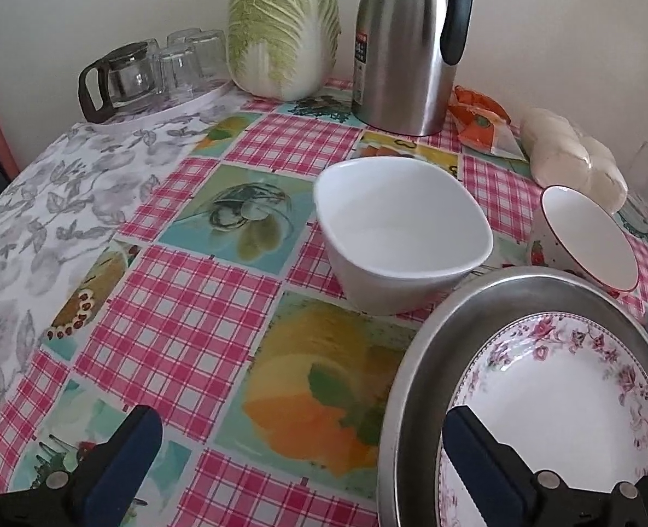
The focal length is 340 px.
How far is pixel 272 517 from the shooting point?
0.456ft

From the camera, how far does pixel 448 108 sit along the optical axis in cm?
41.0

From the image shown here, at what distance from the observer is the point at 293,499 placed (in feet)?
0.481

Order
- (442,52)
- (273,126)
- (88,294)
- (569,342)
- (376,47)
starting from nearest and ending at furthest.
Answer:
1. (569,342)
2. (88,294)
3. (442,52)
4. (376,47)
5. (273,126)

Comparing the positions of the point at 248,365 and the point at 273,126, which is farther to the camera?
the point at 273,126

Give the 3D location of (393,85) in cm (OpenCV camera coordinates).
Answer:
(8.3, -20.9, 34.7)

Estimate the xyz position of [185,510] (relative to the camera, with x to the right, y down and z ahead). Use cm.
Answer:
(-7.6, 13.4, 13.6)

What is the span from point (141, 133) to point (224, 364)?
36.7 centimetres

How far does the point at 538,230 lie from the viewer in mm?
224

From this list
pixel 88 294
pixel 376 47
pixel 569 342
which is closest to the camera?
pixel 569 342

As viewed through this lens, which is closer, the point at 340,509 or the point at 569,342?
the point at 340,509

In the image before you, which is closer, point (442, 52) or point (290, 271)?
point (290, 271)

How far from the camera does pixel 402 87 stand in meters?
0.345

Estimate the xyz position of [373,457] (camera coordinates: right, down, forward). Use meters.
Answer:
(0.030, 0.107, 0.165)

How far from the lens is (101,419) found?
6.45 inches

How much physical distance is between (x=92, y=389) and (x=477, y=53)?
2.079 ft

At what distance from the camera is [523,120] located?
380 mm

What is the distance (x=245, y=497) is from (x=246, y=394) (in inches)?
2.46

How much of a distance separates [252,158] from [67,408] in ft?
0.936

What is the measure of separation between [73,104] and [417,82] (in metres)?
0.923

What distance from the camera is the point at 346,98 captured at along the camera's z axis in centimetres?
45.1

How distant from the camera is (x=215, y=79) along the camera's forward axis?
444 millimetres

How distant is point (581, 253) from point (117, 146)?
0.549 meters
